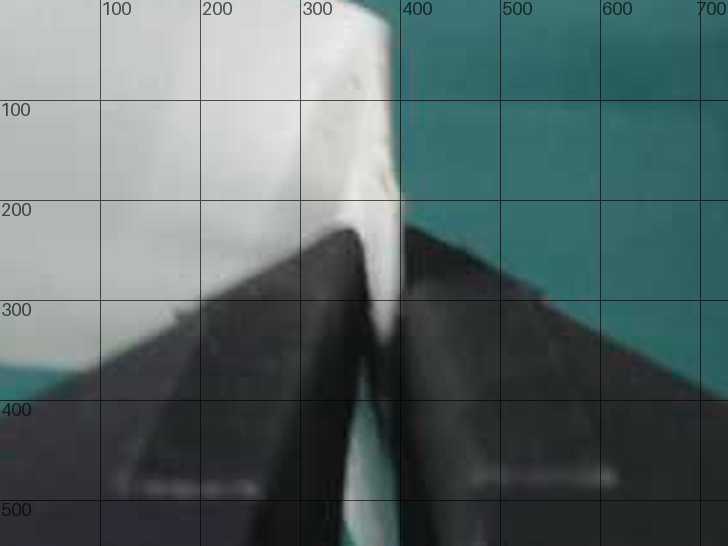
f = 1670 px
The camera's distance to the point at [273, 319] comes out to 4.7 inches.
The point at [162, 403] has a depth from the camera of 3.9 inches.
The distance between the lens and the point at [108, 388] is 4.0 inches.
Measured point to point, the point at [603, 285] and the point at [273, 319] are 11.3 inches apart.
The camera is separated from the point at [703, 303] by 15.6 inches.
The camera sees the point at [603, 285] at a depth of 15.7 inches.
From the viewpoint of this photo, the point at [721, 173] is 16.9 inches away.
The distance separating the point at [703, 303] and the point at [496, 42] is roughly 4.1 inches.
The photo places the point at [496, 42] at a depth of 18.1 inches.
